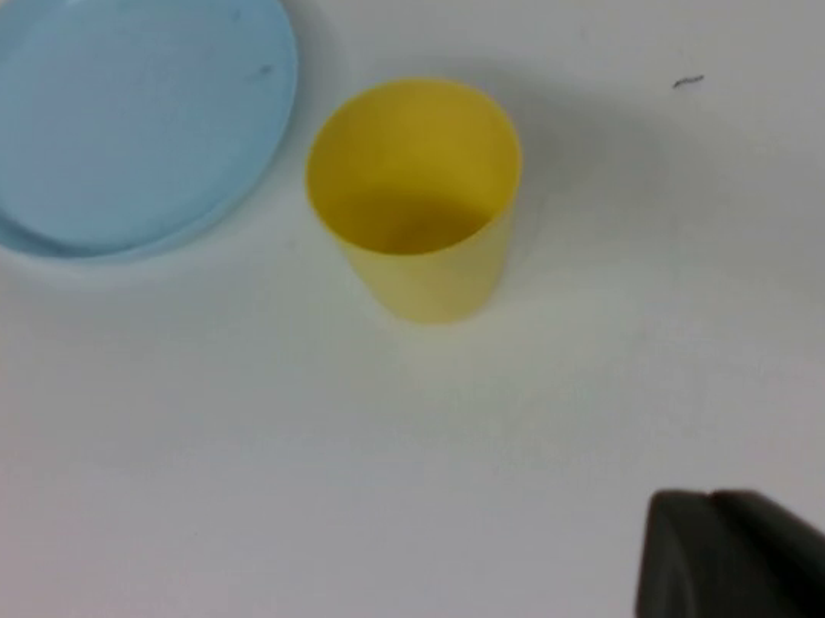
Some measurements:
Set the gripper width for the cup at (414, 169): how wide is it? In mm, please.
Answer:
75 mm
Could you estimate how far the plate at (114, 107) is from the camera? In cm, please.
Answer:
45.8 cm
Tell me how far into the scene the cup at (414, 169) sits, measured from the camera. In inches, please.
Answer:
15.0 in
